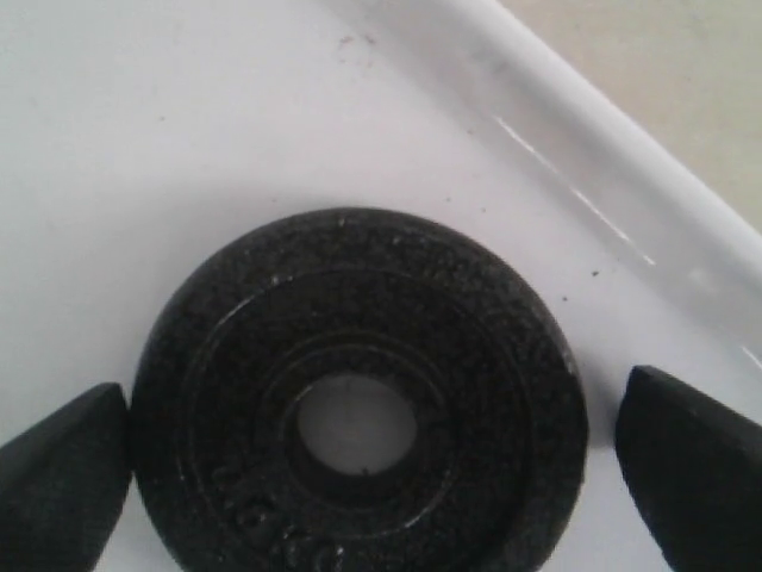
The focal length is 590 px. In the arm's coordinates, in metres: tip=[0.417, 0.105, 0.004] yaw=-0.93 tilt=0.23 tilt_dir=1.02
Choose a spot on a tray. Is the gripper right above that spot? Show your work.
Tray: pixel (179, 118)
Spot straight below the gripper: (387, 416)
Error right in the picture ≈ -0.046 m
Error up in the picture ≈ 0.062 m
Picture right, in the arm's axes = (cos(yaw), sin(yaw)) = (cos(-0.93), sin(-0.93)) = (0.598, -0.802)
Picture up, in the arm's axes = (-sin(yaw), cos(yaw)) = (0.802, 0.598)
Move = error right × picture right + error up × picture up = -0.046 × (0.598, -0.802) + 0.062 × (0.802, 0.598) = (0.022, 0.074) m
Target = tip + move = (0.417, 0.105) + (0.022, 0.074) = (0.439, 0.179) m
Length of the move = √(0.022² + 0.074²) = 0.077 m
Lined up (within 0.02 m)? 0.077 ≥ 0.02, so no
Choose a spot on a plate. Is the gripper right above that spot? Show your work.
Plate: pixel (478, 323)
Spot straight below the gripper: (387, 416)
Error right in the picture ≈ 0.017 m
Error up in the picture ≈ 0.022 m
Picture right, in the arm's axes = (cos(yaw), sin(yaw)) = (cos(-0.93), sin(-0.93)) = (0.598, -0.802)
Picture up, in the arm's axes = (-sin(yaw), cos(yaw)) = (0.802, 0.598)
Move = error right × picture right + error up × picture up = 0.017 × (0.598, -0.802) + 0.022 × (0.802, 0.598) = (0.028, 0.000) m
Target = tip + move = (0.417, 0.105) + (0.028, 0.000) = (0.445, 0.105) m
Length of the move = √(0.028² + 0.000²) = 0.028 m
Lined up (within 0.02 m)? 0.028 ≥ 0.02, so no
